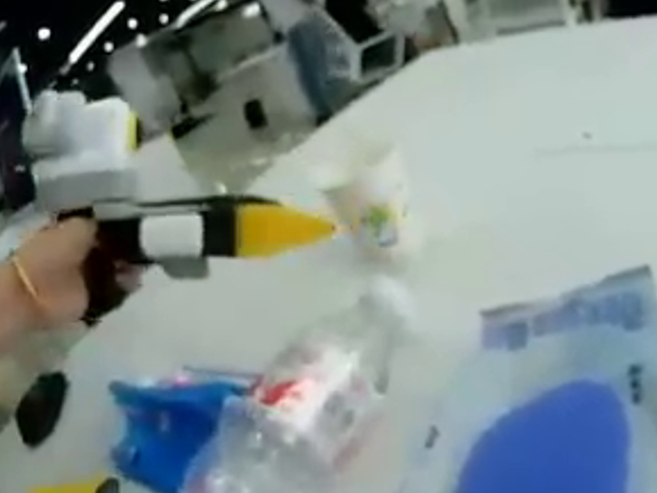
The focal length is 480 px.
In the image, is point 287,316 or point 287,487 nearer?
point 287,487

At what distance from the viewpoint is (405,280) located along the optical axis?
1.183 feet

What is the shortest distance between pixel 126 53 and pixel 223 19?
113.7cm

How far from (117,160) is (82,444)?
0.27 m

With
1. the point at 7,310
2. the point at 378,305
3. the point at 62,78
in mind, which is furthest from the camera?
the point at 62,78

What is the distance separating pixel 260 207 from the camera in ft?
0.91

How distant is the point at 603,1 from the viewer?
80.06 inches

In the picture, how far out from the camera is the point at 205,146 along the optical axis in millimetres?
4978

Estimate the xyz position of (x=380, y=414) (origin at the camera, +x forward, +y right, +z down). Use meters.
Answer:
(0.261, 0.028, 0.095)

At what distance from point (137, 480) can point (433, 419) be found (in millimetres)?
220

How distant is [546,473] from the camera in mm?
164

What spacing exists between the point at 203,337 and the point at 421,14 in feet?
11.98

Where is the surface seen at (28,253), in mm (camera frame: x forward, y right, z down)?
(245, -178, 1)

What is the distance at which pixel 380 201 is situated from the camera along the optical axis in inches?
14.39

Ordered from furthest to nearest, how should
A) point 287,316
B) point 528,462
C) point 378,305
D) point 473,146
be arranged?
1. point 473,146
2. point 287,316
3. point 378,305
4. point 528,462

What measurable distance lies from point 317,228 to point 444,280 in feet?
0.35

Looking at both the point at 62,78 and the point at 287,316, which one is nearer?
the point at 287,316

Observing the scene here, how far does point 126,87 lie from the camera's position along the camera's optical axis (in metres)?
4.81

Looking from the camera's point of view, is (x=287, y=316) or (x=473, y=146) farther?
(x=473, y=146)

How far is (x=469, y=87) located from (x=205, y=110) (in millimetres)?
4702

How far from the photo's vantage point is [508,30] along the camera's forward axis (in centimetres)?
226.6

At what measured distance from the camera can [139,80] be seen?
4.82 m

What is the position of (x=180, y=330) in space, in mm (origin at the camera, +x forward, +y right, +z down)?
(461, -149, 81)
